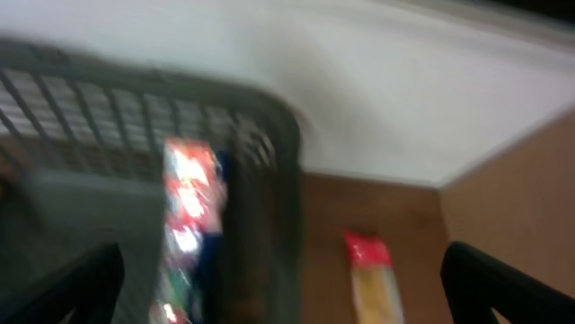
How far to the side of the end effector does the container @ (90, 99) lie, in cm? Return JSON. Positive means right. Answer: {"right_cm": -21.4}
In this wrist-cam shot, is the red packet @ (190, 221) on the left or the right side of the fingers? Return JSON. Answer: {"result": "left"}
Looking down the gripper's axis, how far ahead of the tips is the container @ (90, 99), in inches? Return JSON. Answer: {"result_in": 9.5}
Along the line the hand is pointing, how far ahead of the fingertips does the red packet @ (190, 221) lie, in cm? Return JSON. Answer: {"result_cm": 23.0}
